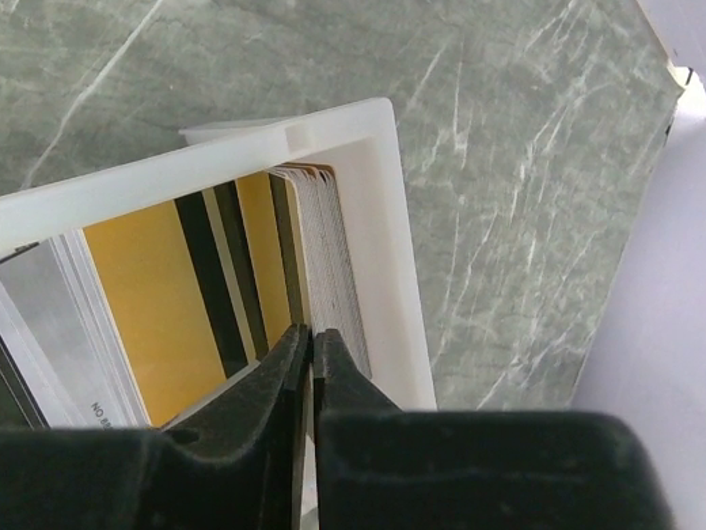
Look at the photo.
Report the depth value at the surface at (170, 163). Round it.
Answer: Looks like 13 centimeters.
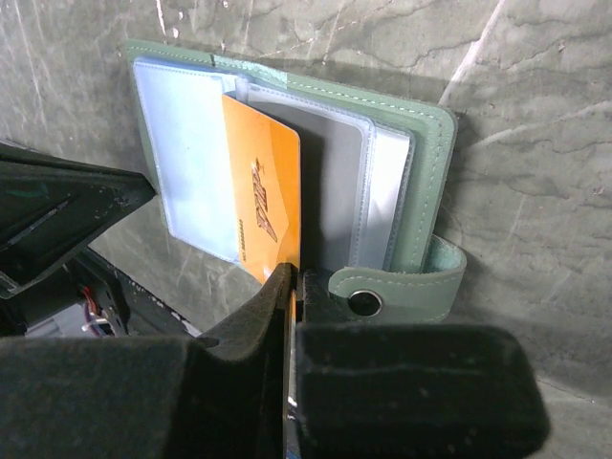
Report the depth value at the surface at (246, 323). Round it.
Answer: Looks like 9 centimeters.
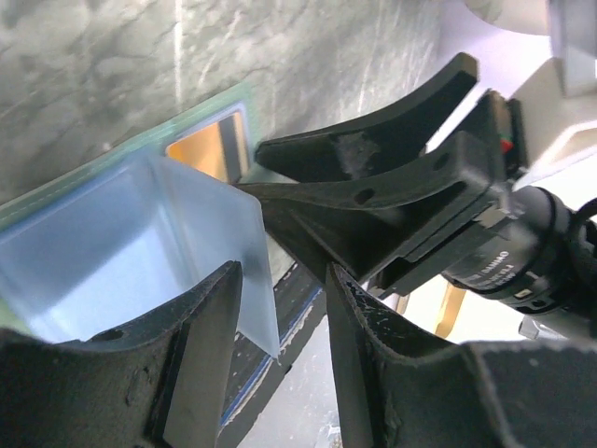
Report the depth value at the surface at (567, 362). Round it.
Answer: Looks like 3 centimeters.
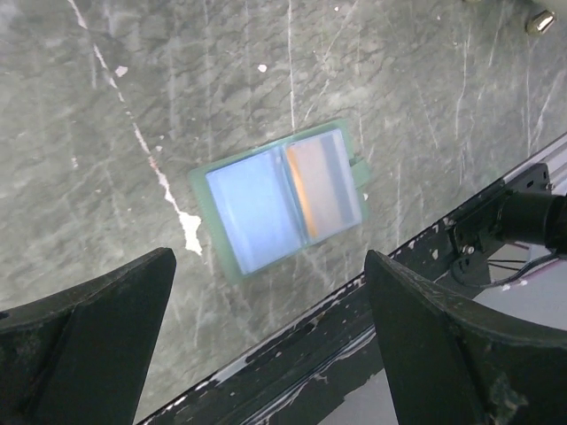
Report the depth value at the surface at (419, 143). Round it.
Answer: Looks like 38 centimeters.
